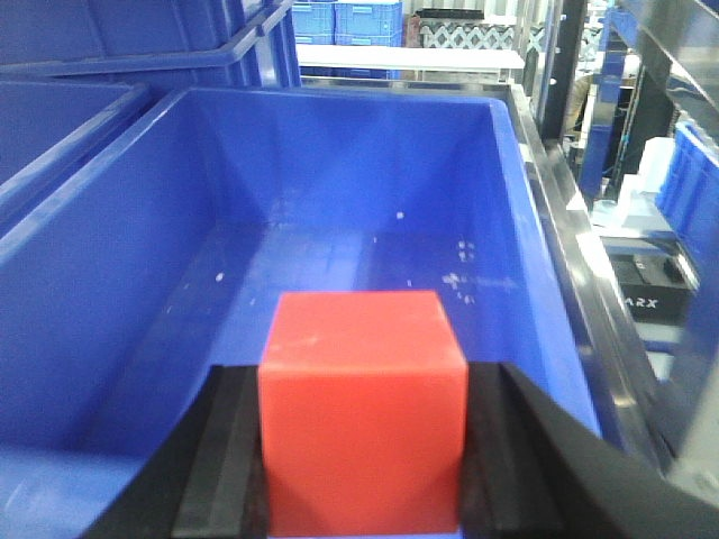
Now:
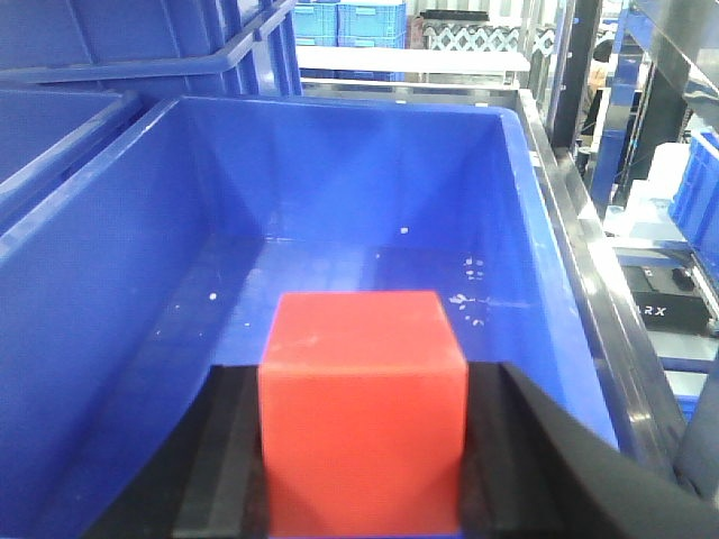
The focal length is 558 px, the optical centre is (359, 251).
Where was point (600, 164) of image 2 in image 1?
[589, 157]
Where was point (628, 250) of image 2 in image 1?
[615, 240]
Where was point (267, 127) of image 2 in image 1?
[271, 117]
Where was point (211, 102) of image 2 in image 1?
[218, 94]
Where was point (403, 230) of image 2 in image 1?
[399, 215]
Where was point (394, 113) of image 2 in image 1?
[390, 104]
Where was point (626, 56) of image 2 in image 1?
[611, 52]
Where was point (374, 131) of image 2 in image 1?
[371, 122]
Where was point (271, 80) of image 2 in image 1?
[272, 75]
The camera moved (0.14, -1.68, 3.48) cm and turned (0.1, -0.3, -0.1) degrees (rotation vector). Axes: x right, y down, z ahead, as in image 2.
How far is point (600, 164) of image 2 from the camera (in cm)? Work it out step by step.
Same point in image 1: (589, 157)
Lens distortion: small
Without the rotation = (589, 157) rotated by (-0.1, 0.3, 0.1) degrees = (593, 158)
Parallax in x = 593 - 600 = -7 px, too small to triangulate
Depth: about 93.5 cm
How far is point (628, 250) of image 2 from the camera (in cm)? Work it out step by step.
Same point in image 1: (615, 240)
Lens distortion: small
Without the rotation = (615, 240) rotated by (-0.1, 0.3, 0.1) degrees = (619, 241)
Parallax in x = 619 - 628 = -9 px, too small to triangulate
Depth: about 98.9 cm
